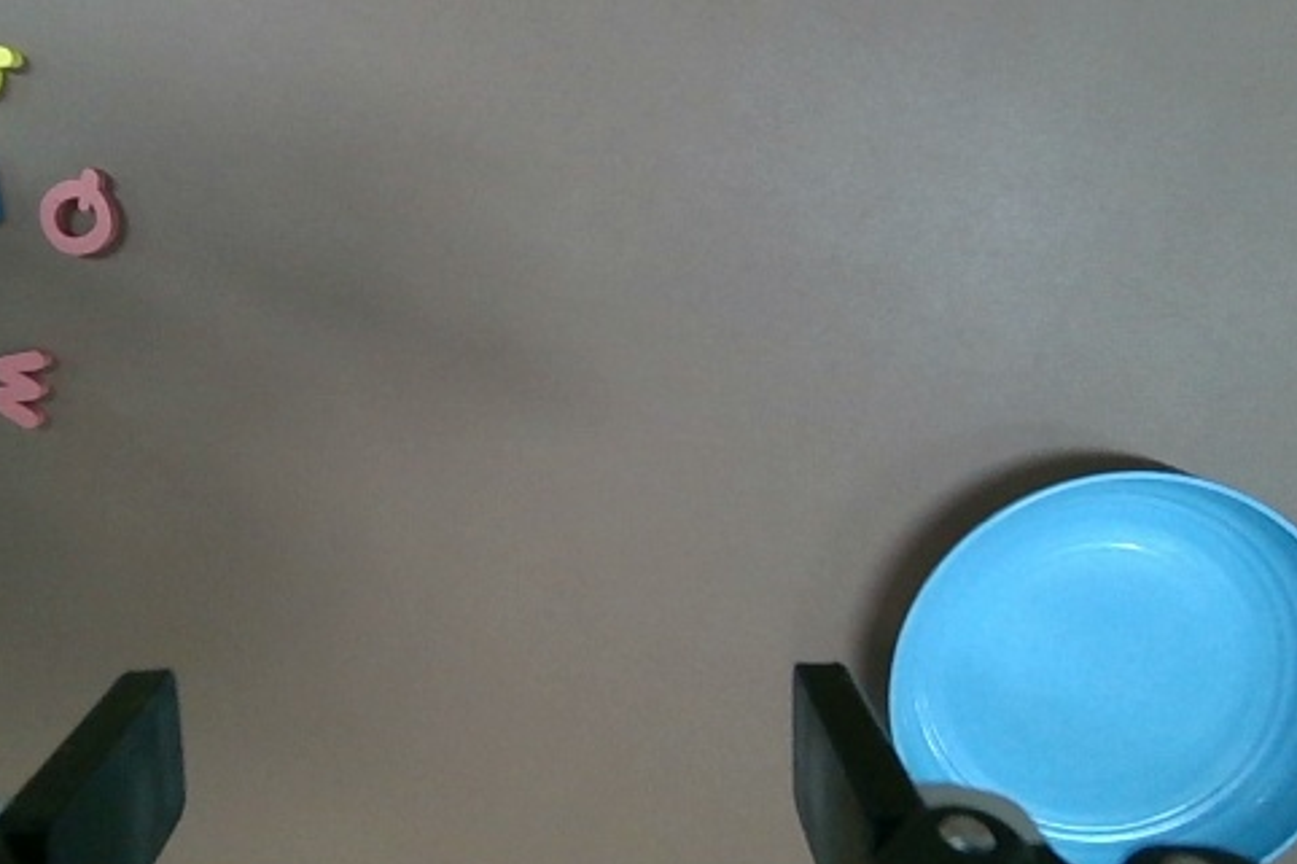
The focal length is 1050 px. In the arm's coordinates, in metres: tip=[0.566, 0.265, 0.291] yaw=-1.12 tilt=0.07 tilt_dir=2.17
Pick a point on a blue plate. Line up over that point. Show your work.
Blue plate: pixel (1123, 660)
Going straight down, the gripper lands at: (575, 352)
Error right in the image ≈ 0.241 m
Error up in the image ≈ -0.137 m
Image right, in the arm's axes = (cos(yaw), sin(yaw)) = (cos(-1.12), sin(-1.12)) = (0.436, -0.900)
Image up, in the arm's axes = (-sin(yaw), cos(yaw)) = (0.900, 0.436)
Move = error right × image right + error up × image up = 0.241 × (0.436, -0.900) + (-0.137) × (0.900, 0.436) = (-0.018, -0.277) m
Target = tip + move = (0.566, 0.265) + (-0.018, -0.277) = (0.548, -0.012) m
Length of the move = √((-0.018)² + (-0.277)²) = 0.278 m
Lined up before moving (within 0.02 m)? 0.278 ≥ 0.02, so no
